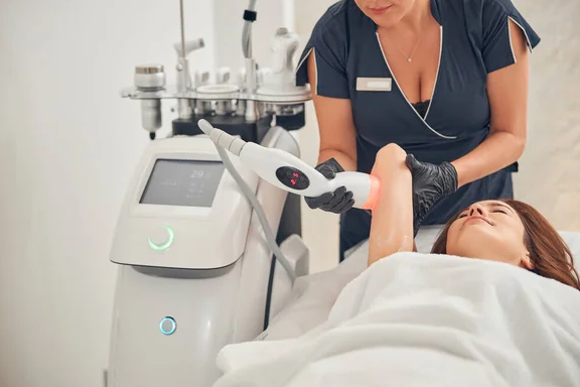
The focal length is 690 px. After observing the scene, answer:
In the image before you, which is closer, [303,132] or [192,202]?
[192,202]

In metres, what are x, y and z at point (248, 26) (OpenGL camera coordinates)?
(-0.09, 0.37, -1.53)

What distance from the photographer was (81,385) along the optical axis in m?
2.03

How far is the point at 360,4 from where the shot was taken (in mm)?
1383

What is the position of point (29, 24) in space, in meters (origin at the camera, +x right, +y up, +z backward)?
(-0.62, 0.40, -1.65)

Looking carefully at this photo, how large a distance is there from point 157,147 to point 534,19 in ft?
4.78

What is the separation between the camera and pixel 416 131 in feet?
5.08

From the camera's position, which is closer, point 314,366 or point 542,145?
point 314,366

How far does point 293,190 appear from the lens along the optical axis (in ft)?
4.03

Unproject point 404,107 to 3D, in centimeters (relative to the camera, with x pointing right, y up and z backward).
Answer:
(25, 19, -151)

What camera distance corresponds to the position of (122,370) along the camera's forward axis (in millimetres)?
1260

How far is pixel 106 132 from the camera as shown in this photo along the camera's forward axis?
1.98 m

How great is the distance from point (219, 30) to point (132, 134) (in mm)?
643

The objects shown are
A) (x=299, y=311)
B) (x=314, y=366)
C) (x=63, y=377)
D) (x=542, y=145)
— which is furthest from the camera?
(x=542, y=145)

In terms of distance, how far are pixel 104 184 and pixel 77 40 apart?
16.7 inches

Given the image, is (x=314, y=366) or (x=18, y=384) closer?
(x=314, y=366)

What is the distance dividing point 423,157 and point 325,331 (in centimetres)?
60

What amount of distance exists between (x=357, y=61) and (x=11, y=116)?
2.73 feet

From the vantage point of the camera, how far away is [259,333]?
1360 millimetres

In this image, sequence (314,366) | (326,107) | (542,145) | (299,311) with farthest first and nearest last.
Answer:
(542,145)
(326,107)
(299,311)
(314,366)

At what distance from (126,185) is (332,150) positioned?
832 millimetres

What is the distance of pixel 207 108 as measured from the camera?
62.4 inches

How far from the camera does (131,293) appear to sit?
1.30m
